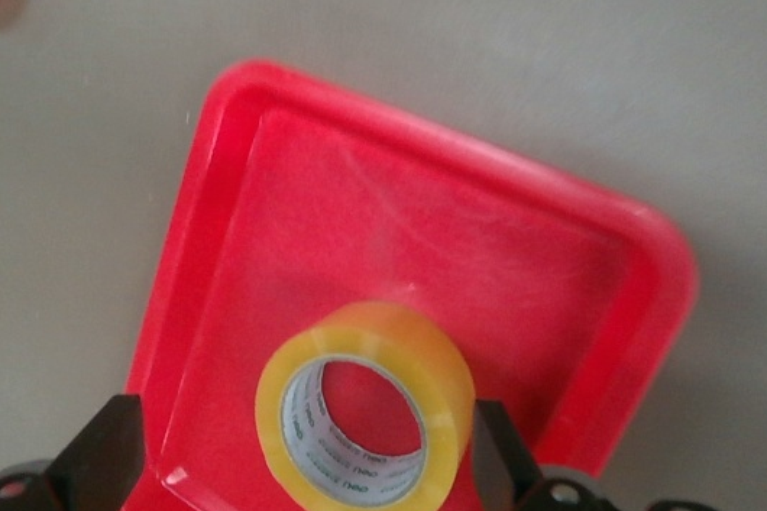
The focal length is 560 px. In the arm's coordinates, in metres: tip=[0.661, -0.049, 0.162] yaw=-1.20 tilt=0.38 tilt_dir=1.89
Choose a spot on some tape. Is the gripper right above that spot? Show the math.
Tape: at (382, 338)
Going straight down, the gripper lands at: (432, 288)
Error right in the picture: about -0.016 m
Error up in the picture: about -0.016 m
Picture right, in the arm's axes = (cos(yaw), sin(yaw)) = (cos(-1.20), sin(-1.20)) = (0.362, -0.932)
Picture up, in the arm's axes = (-sin(yaw), cos(yaw)) = (0.932, 0.362)
Move = error right * picture right + error up * picture up = -0.016 * (0.362, -0.932) + (-0.016) * (0.932, 0.362) = (-0.021, 0.009) m
New position = tip + move = (0.661, -0.049) + (-0.021, 0.009) = (0.640, -0.040) m
Length of the move = sqrt((-0.021)^2 + 0.009^2) = 0.023 m
Lined up (within 0.02 m)? 0.023 >= 0.02, so no
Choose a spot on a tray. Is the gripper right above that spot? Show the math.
Tray: at (361, 207)
Going straight down, the gripper lands at: (432, 288)
Error right in the picture: about -0.042 m
Error up in the picture: about 0.044 m
Picture right, in the arm's axes = (cos(yaw), sin(yaw)) = (cos(-1.20), sin(-1.20)) = (0.362, -0.932)
Picture up, in the arm's axes = (-sin(yaw), cos(yaw)) = (0.932, 0.362)
Move = error right * picture right + error up * picture up = -0.042 * (0.362, -0.932) + 0.044 * (0.932, 0.362) = (0.026, 0.055) m
New position = tip + move = (0.661, -0.049) + (0.026, 0.055) = (0.687, 0.006) m
Length of the move = sqrt(0.026^2 + 0.055^2) = 0.061 m
Lined up (within 0.02 m)? 0.061 >= 0.02, so no
